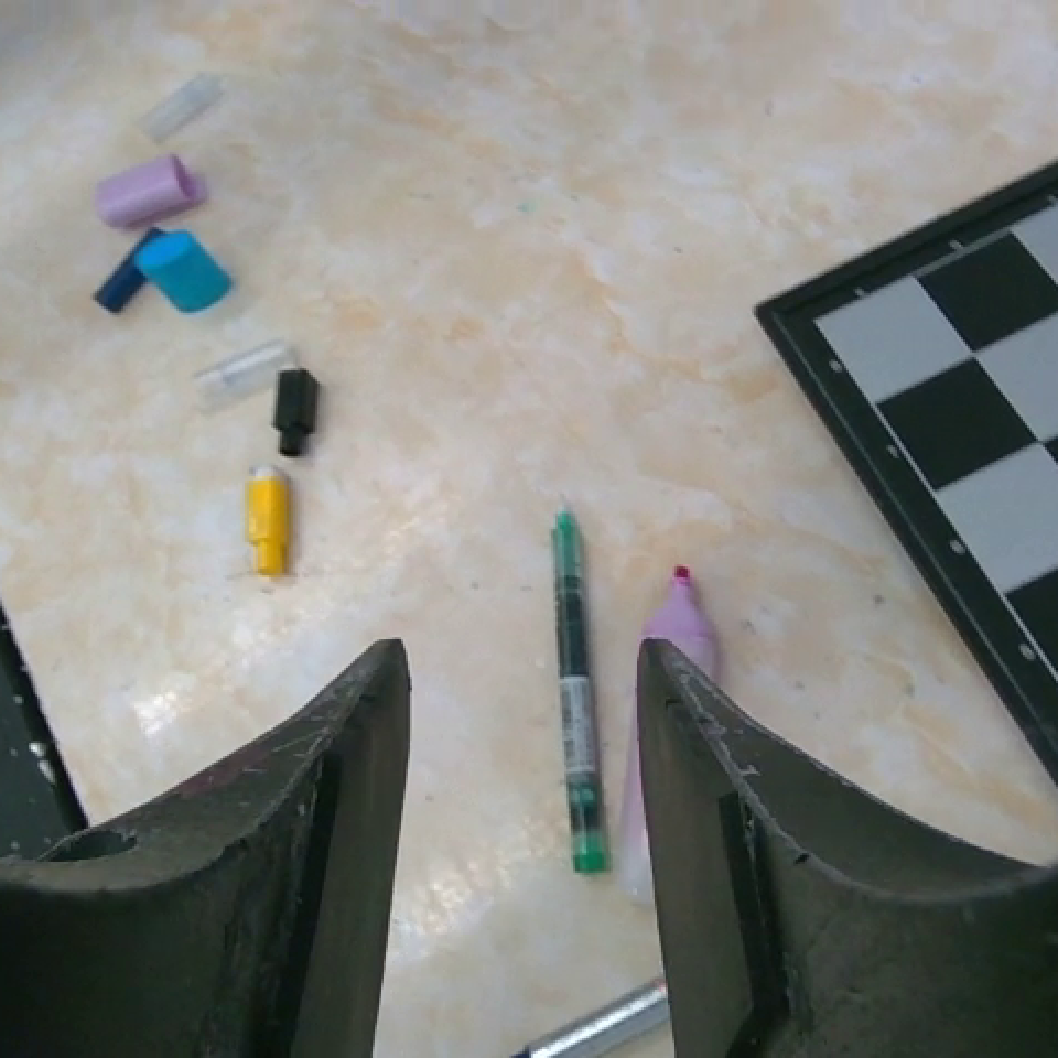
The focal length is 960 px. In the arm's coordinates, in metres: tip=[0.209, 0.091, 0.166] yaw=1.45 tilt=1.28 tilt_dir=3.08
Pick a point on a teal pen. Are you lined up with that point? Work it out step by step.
Teal pen: at (571, 616)
Where the gripper would land if lowered straight down: (630, 805)
Offset right in the picture ~ -0.016 m
Offset up in the picture ~ 0.059 m
Picture right, in the arm's axes = (cos(yaw), sin(yaw)) = (cos(1.45), sin(1.45)) = (0.121, 0.993)
Picture up, in the arm's axes = (-sin(yaw), cos(yaw)) = (-0.993, 0.121)
Move = offset right * picture right + offset up * picture up = -0.016 * (0.121, 0.993) + 0.059 * (-0.993, 0.121) = (-0.061, -0.009) m
Goal = tip + move = (0.209, 0.091) + (-0.061, -0.009) = (0.148, 0.082) m
Length of the move = sqrt((-0.061)**2 + (-0.009)**2) = 0.062 m
Lined up (within 0.02 m)? 0.062 >= 0.02, so no
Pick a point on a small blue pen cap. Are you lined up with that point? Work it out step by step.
Small blue pen cap: at (175, 263)
Where the gripper would land if lowered straight down: (630, 805)
Offset right in the picture ~ -0.172 m
Offset up in the picture ~ 0.209 m
Picture right, in the arm's axes = (cos(yaw), sin(yaw)) = (cos(1.45), sin(1.45)) = (0.121, 0.993)
Picture up, in the arm's axes = (-sin(yaw), cos(yaw)) = (-0.993, 0.121)
Move = offset right * picture right + offset up * picture up = -0.172 * (0.121, 0.993) + 0.209 * (-0.993, 0.121) = (-0.228, -0.146) m
Goal = tip + move = (0.209, 0.091) + (-0.228, -0.146) = (-0.019, -0.055) m
Length of the move = sqrt((-0.228)**2 + (-0.146)**2) = 0.271 m
Lined up (within 0.02 m)? 0.271 >= 0.02, so no
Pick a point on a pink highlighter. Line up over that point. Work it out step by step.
Pink highlighter: at (682, 616)
Where the gripper would land if lowered straight down: (630, 805)
Offset right in the picture ~ 0.019 m
Offset up in the picture ~ 0.056 m
Picture right, in the arm's axes = (cos(yaw), sin(yaw)) = (cos(1.45), sin(1.45)) = (0.121, 0.993)
Picture up, in the arm's axes = (-sin(yaw), cos(yaw)) = (-0.993, 0.121)
Move = offset right * picture right + offset up * picture up = 0.019 * (0.121, 0.993) + 0.056 * (-0.993, 0.121) = (-0.053, 0.026) m
Goal = tip + move = (0.209, 0.091) + (-0.053, 0.026) = (0.156, 0.117) m
Length of the move = sqrt((-0.053)**2 + 0.026**2) = 0.059 m
Already lined up (within 0.02 m)? 0.059 >= 0.02, so no
